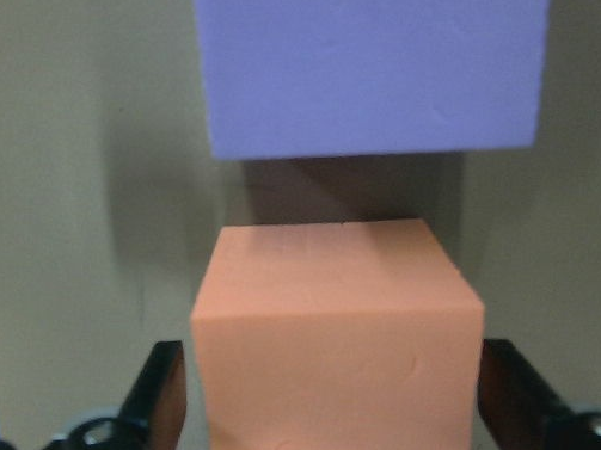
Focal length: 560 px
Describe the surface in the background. It is a plain, greyish surface with soft shadows on it.
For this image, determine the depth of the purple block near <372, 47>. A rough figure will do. 0.10 m
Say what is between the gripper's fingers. An orange block is between the gripper's fingers.
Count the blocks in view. There are two blocks in view.
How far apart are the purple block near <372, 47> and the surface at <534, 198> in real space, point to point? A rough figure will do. 0.10 m
